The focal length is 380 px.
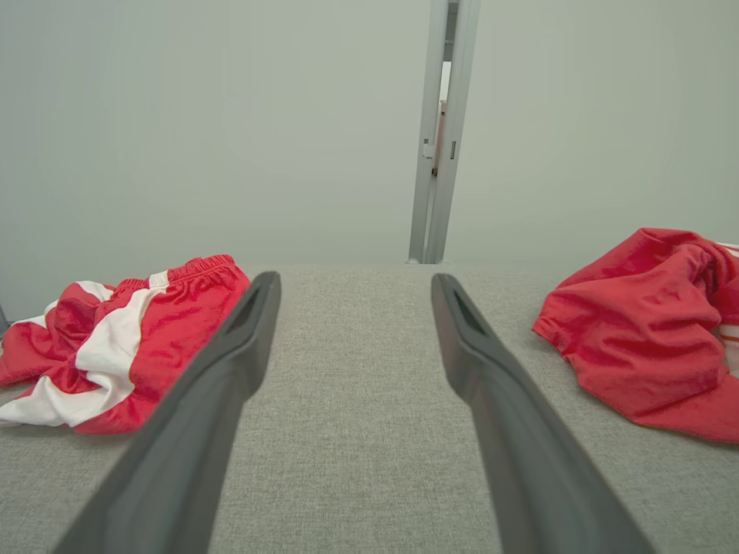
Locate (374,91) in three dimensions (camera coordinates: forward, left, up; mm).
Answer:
(701, -10, 354)

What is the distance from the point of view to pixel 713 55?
0.72m

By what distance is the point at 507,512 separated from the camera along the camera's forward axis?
6.4 centimetres

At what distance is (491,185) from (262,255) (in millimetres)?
510

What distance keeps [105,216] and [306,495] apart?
79.4cm

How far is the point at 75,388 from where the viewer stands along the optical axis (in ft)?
0.83

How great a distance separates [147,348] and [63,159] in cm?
68.0

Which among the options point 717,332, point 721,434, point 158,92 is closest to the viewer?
point 721,434

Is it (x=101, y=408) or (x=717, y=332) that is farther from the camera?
(x=717, y=332)

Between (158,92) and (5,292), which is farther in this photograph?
(5,292)

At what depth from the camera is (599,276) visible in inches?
14.75

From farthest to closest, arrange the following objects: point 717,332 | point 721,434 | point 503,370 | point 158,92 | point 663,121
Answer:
1. point 663,121
2. point 158,92
3. point 717,332
4. point 721,434
5. point 503,370

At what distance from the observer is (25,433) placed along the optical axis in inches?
9.70

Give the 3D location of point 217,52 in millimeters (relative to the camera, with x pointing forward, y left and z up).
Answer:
(644, 274, 408)

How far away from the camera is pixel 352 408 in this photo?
0.924 feet

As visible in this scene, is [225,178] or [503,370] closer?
[503,370]

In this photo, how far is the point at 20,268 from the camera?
79.1 cm

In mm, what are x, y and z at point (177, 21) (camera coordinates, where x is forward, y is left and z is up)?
(616, 338, 452)

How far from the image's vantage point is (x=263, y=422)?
26.6 centimetres

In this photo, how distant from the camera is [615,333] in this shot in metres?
0.30

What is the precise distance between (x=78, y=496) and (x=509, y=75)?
83.2 centimetres

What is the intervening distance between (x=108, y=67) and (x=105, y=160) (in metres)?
0.18

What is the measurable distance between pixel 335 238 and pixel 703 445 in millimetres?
668
